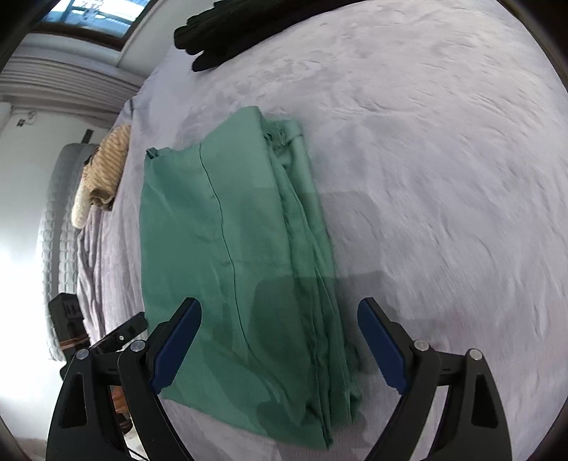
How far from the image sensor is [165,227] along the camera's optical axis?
223 millimetres

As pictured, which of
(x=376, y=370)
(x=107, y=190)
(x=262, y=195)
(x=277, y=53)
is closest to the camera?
(x=376, y=370)

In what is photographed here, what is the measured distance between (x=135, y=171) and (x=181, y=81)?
26.6 cm

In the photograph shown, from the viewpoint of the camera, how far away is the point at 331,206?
0.486 ft

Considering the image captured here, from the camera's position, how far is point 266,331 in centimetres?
13.5

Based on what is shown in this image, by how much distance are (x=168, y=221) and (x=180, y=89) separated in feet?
1.30

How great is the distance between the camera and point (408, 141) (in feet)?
0.37

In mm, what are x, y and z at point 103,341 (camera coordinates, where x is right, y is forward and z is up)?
(-179, 151, -103)

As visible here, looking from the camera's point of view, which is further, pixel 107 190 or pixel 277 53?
pixel 107 190

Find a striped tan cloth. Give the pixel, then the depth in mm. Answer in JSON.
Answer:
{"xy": [106, 166], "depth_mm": 654}

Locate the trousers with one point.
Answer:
(234, 255)

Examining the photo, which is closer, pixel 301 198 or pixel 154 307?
pixel 301 198

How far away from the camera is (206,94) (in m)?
0.29

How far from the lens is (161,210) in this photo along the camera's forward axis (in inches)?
9.01

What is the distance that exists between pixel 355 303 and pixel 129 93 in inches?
86.13

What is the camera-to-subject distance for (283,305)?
0.13m

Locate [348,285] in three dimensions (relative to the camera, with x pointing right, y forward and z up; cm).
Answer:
(4.5, 13.5, -2.9)

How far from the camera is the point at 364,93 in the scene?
13.3 centimetres

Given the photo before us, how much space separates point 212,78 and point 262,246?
1.100ft
